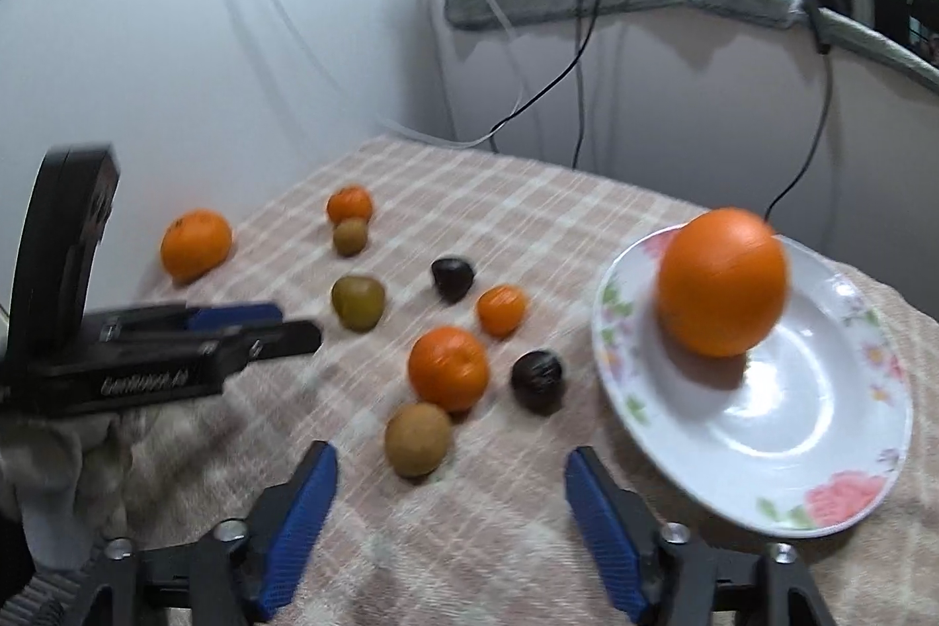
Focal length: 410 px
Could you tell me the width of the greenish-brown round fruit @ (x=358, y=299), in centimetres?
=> about 3.1 centimetres
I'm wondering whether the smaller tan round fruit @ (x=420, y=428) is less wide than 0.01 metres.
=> no
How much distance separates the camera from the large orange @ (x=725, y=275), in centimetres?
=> about 13.4 centimetres
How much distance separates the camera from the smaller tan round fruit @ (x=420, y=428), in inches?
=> about 6.2 inches
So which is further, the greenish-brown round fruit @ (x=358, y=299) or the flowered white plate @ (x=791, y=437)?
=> the greenish-brown round fruit
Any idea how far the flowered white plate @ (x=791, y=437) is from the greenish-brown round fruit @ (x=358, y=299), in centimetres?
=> about 23.7 centimetres
